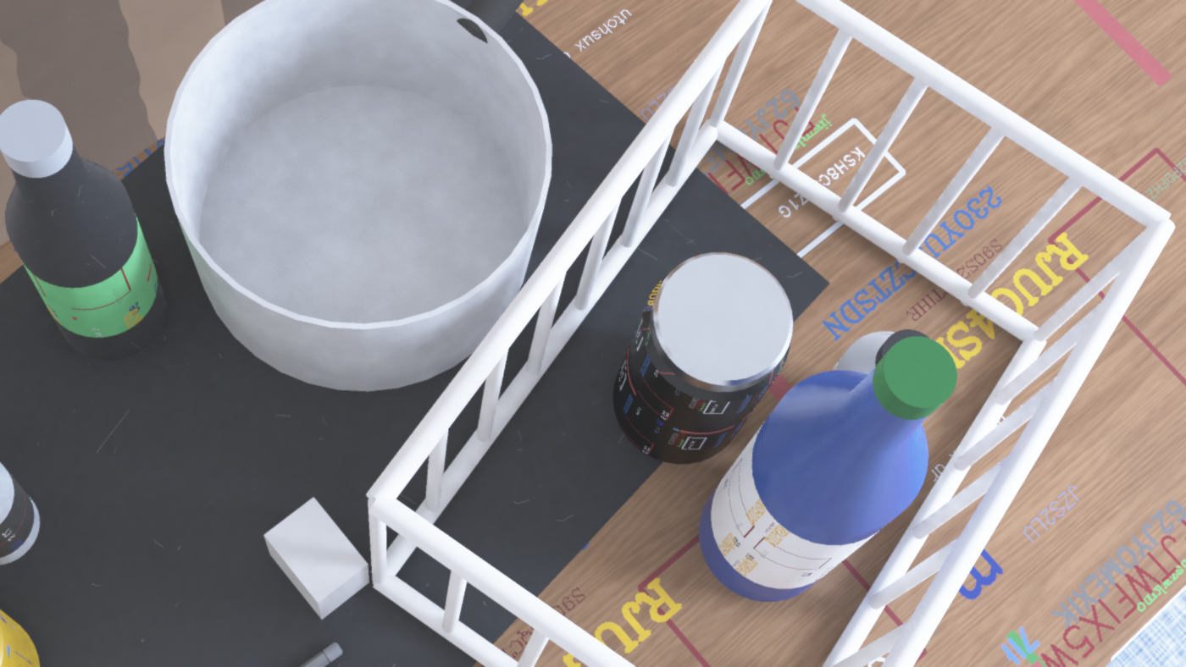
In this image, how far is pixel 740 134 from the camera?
3.367 ft

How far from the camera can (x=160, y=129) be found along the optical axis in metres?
1.544

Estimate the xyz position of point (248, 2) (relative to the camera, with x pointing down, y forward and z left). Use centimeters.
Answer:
(-28.6, 147.2, 29.8)

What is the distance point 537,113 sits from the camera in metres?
0.909

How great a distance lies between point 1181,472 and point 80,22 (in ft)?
2.844

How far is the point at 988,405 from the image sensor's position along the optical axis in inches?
38.86

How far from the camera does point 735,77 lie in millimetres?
964

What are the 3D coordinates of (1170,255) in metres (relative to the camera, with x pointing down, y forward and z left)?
(-0.048, 1.047, -0.355)

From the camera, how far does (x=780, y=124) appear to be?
104.6 cm

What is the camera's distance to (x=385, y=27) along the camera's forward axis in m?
0.957

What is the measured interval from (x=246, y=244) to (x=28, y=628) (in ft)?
0.798

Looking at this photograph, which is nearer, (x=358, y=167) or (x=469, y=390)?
(x=469, y=390)

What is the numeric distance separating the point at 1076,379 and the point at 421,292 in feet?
1.228

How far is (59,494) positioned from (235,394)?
0.108m

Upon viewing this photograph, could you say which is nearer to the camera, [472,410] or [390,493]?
[390,493]

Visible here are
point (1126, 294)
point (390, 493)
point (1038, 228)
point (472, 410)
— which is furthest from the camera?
point (472, 410)

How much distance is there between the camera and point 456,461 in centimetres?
94.1
